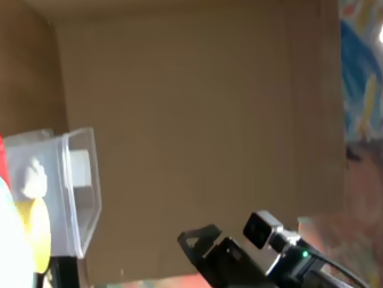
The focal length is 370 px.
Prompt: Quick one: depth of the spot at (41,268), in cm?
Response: ~34.5 cm.

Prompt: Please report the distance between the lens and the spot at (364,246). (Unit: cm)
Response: ~275.1 cm.

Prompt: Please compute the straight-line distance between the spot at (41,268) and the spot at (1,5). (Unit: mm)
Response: ~448 mm.

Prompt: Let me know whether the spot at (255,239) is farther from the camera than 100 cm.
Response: No.

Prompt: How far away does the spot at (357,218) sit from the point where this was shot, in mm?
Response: ~2721 mm.

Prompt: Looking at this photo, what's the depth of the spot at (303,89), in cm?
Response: ~109.7 cm.

